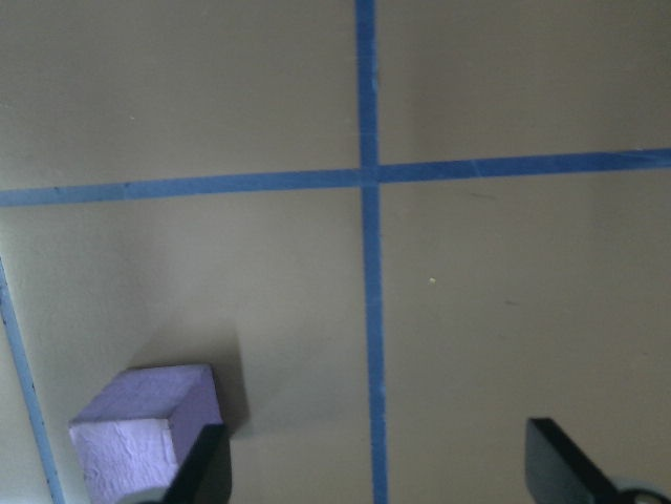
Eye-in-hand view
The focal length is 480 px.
The photo places the point at <63, 221> at a depth of 292 millimetres.
In the real scene, the point at <293, 116> and the point at <491, 332> are separated by 165 millimetres, point to point.
In this image, the depth of the point at <491, 332> is roughly 280 millimetres.
The point at <22, 151> is at a depth of 282 millimetres.
The range from the camera to the point at <293, 116> is 258 millimetres.
Going straight from the point at <22, 151> to the point at <274, 51> covers 161 millimetres.
The point at <274, 51> lies at roughly 250 millimetres from the camera.
The camera is separated from the point at <216, 111> by 263 millimetres.
